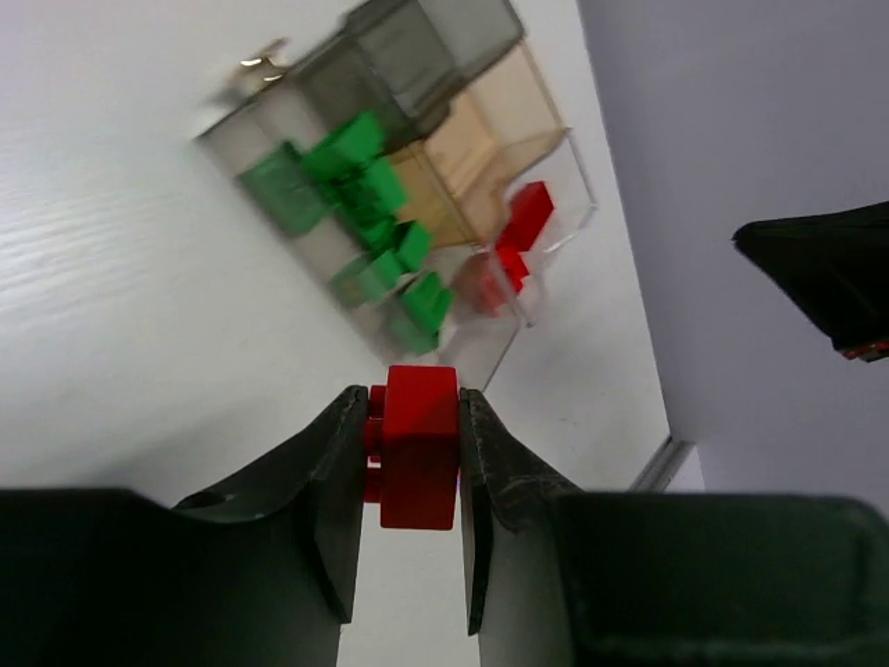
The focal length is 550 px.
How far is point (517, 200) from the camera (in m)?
0.478
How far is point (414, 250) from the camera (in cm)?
36.3
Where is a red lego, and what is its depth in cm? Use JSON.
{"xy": [418, 445], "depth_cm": 12.6}
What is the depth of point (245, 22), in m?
0.319
